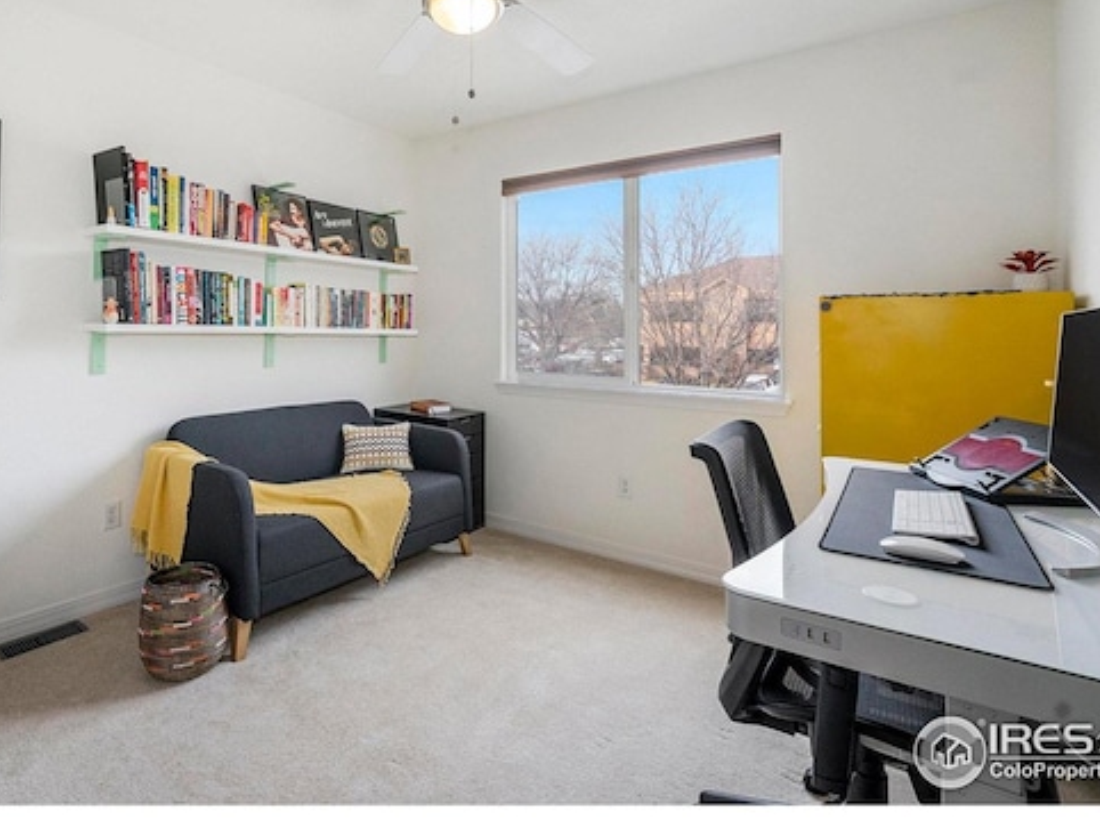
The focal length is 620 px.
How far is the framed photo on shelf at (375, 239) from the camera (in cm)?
381.8
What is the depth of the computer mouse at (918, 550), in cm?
115.0
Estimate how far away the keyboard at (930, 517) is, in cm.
138.1
